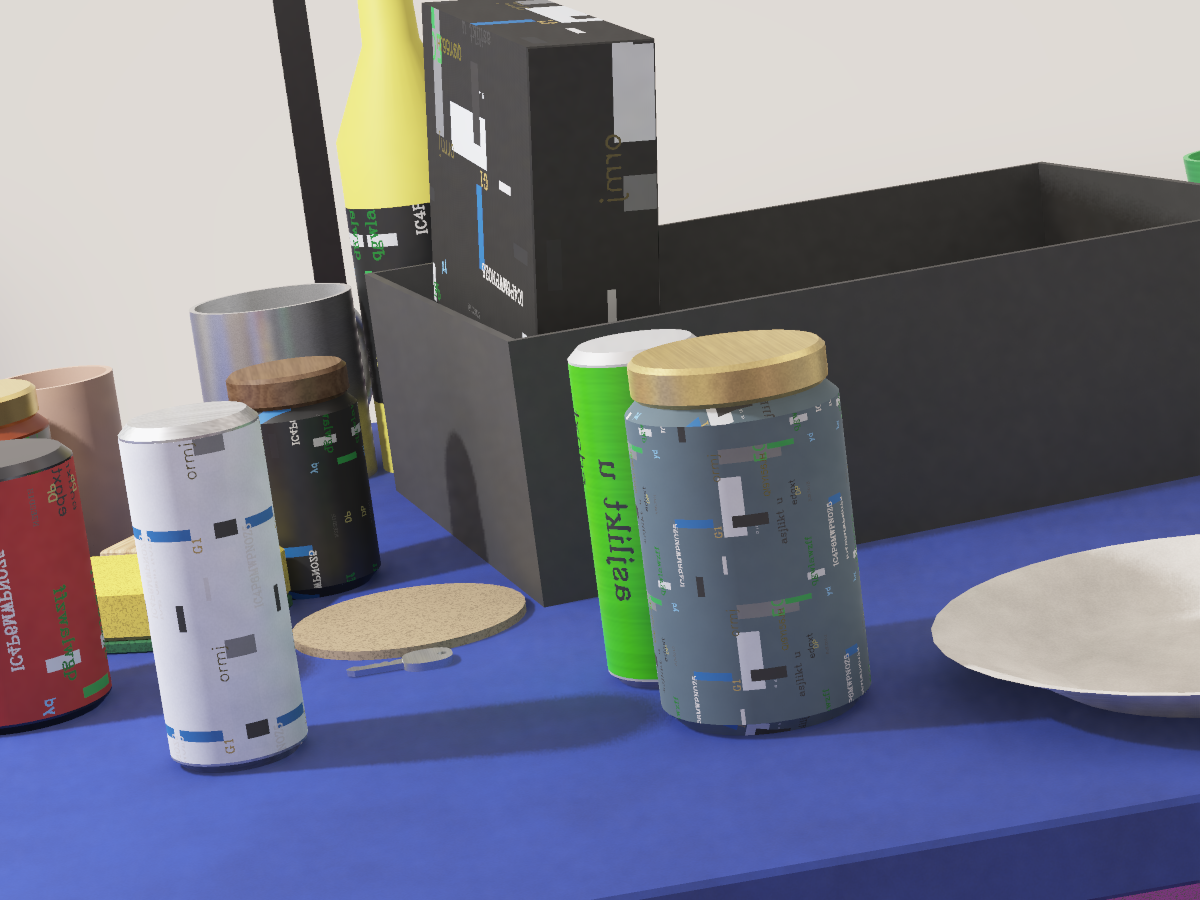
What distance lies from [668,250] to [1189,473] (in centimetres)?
34.7

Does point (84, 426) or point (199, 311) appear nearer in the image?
point (84, 426)

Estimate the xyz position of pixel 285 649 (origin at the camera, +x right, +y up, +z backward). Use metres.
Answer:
(-0.119, -0.075, -1.040)

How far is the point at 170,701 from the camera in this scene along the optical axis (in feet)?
3.402

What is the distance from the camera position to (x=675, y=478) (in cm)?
98.2

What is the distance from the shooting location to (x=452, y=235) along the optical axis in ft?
4.600

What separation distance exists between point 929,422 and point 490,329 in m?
0.205

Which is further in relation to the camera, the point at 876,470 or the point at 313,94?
the point at 313,94

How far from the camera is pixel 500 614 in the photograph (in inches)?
47.13

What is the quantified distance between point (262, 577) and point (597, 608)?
0.706ft

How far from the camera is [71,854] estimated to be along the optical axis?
0.967m

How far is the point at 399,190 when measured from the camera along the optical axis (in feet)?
4.911

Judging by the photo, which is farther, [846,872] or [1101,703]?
[1101,703]

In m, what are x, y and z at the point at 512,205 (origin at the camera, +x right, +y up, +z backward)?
(-0.041, 0.114, -1.282)

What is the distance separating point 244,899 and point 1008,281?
20.38 inches

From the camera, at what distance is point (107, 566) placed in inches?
50.10

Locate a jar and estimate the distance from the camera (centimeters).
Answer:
(314, 471), 126.8 centimeters

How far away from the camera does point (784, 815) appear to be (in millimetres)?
913

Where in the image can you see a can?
(213,585)
